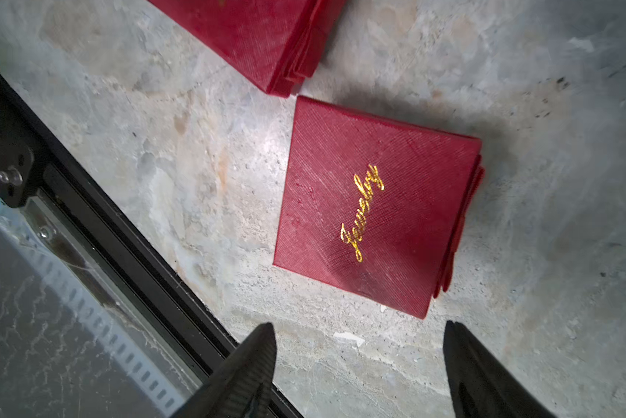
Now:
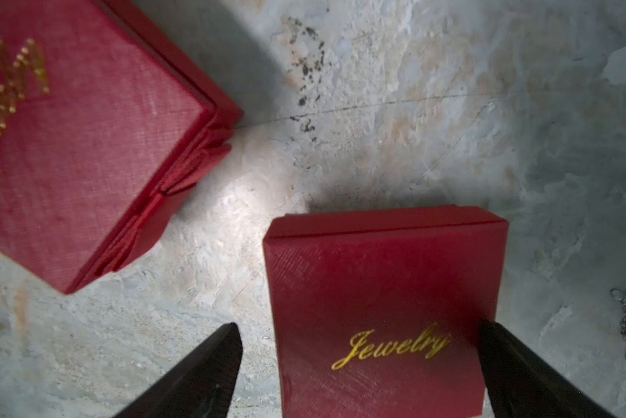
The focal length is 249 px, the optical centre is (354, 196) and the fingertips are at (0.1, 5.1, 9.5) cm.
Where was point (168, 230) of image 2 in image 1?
[319, 68]
